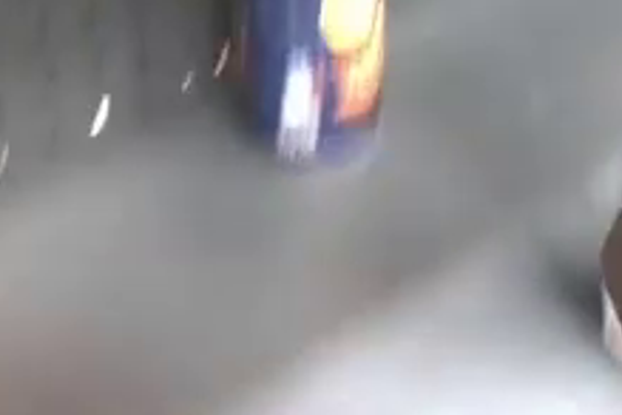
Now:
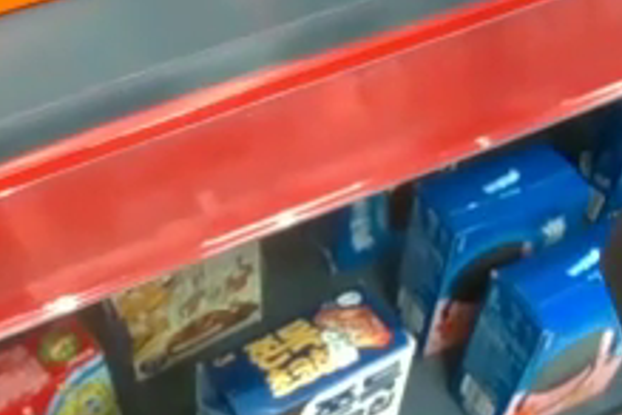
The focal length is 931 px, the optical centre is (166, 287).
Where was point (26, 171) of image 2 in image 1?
out of view
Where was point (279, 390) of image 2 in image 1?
out of view
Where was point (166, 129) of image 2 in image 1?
out of view
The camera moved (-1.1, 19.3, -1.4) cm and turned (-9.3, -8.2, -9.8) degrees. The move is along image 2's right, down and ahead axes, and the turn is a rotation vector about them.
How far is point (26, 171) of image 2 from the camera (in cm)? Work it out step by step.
In image 1: out of view, so can't triangulate
Estimated depth ≈ 19.9 cm
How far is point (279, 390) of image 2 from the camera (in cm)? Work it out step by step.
In image 1: out of view, so can't triangulate
Estimated depth ≈ 42.7 cm
